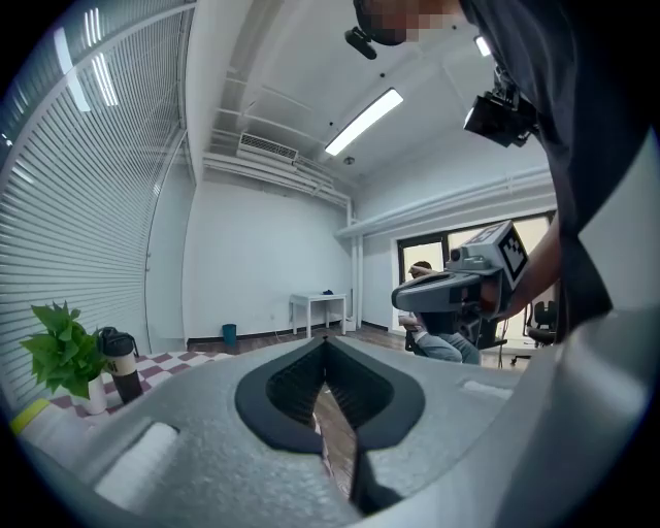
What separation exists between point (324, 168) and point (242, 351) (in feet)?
11.353

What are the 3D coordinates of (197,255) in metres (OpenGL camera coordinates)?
(-1.971, 0.114, -1.952)

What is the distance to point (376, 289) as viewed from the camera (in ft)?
10.425

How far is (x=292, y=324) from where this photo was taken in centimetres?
278.9

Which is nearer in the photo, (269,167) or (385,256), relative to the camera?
(269,167)

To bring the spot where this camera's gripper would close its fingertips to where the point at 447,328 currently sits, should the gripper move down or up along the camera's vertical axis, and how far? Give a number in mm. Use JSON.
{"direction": "down", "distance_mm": 30}

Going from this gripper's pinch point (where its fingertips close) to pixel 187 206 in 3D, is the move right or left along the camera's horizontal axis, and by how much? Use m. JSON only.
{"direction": "left", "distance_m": 1.902}

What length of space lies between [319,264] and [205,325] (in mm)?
2334

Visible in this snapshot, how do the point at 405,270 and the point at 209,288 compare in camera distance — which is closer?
the point at 209,288

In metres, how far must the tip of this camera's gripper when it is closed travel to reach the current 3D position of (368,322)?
3.501

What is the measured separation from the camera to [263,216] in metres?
2.665

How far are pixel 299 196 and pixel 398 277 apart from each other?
8.741 ft

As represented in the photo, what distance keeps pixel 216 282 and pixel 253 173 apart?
183.9 cm

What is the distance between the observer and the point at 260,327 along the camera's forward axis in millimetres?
2453

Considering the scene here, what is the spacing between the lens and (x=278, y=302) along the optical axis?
2690 millimetres

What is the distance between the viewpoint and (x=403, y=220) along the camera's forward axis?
8.001ft

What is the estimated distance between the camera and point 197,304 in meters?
1.891

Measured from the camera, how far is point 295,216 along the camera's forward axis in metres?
3.049

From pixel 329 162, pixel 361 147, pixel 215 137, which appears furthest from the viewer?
pixel 329 162

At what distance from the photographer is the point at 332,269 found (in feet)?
11.283

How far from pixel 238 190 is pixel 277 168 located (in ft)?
2.676

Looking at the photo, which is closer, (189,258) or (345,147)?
(189,258)

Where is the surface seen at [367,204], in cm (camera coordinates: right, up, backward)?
(89.7, 130.9, -331.7)

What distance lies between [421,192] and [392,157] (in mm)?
1008

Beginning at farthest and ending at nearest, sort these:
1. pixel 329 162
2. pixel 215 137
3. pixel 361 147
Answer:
pixel 329 162
pixel 361 147
pixel 215 137

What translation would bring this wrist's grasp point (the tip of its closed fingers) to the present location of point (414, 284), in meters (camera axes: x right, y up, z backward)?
(0.103, 0.026, -0.074)

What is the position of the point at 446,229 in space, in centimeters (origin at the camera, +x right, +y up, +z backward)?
(196.3, 55.4, -219.1)
